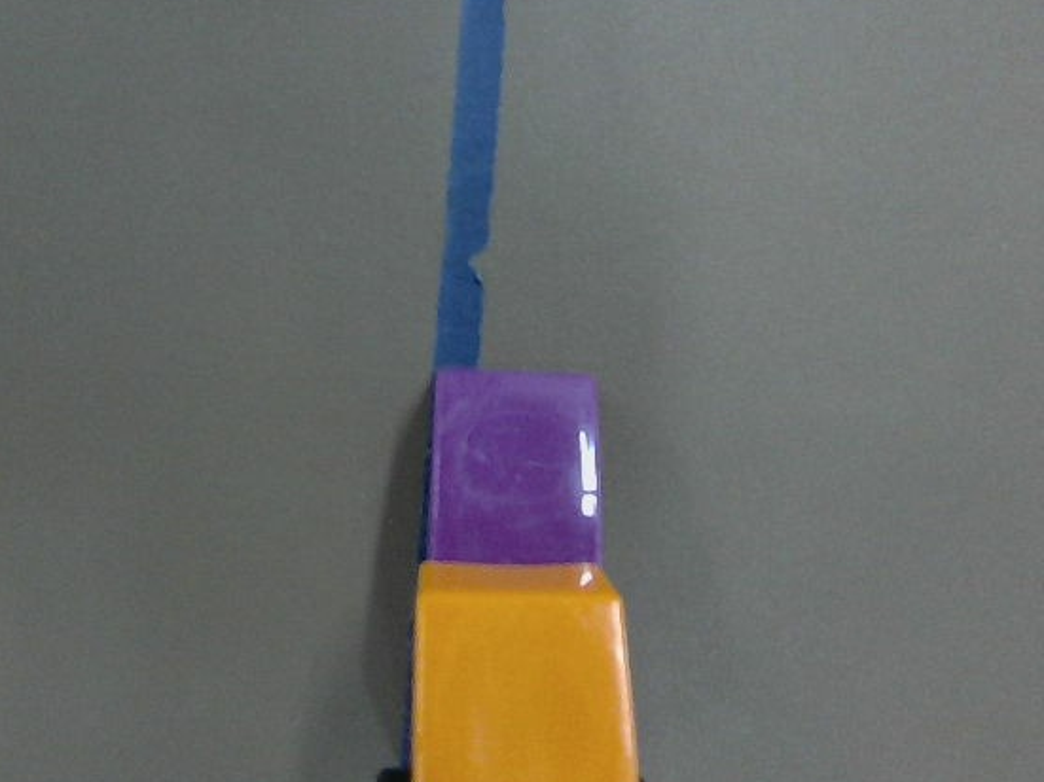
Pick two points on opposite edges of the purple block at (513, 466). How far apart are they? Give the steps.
Real span ≈ 3.2 cm
Opposite edges: (432, 466), (597, 466)
Span in pixels = 597 − 432 = 165 px
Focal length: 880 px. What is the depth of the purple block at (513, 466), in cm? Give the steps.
Distance = focal length × real span ÷ span in pixels = 880 × 3.2 ÷ 165 = 17.1 cm
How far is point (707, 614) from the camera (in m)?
0.19
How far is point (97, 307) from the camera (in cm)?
18.9
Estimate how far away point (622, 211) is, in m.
0.19
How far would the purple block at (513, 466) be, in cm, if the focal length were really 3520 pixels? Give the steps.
Distance = focal length × real span ÷ span in pixels = 3520 × 3.2 ÷ 165 = 68.3 cm
